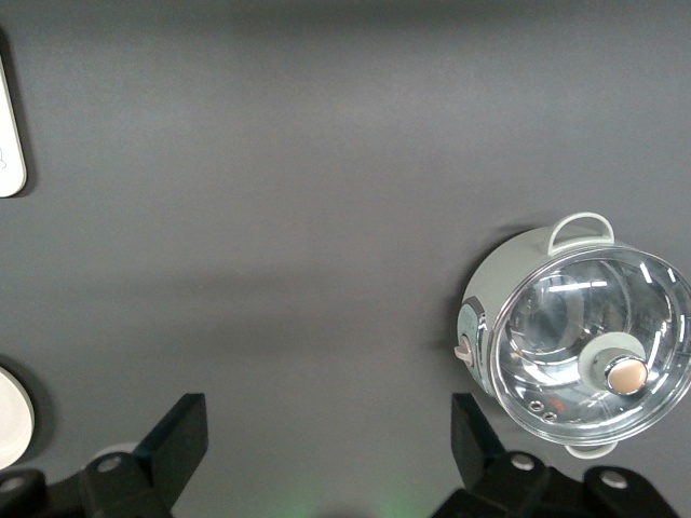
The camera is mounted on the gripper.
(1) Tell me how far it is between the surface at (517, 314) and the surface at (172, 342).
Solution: 0.489m
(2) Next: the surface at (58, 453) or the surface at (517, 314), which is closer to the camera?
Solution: the surface at (517, 314)
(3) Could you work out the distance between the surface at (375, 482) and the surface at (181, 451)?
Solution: 0.614m
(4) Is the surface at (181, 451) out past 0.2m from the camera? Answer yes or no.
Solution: no
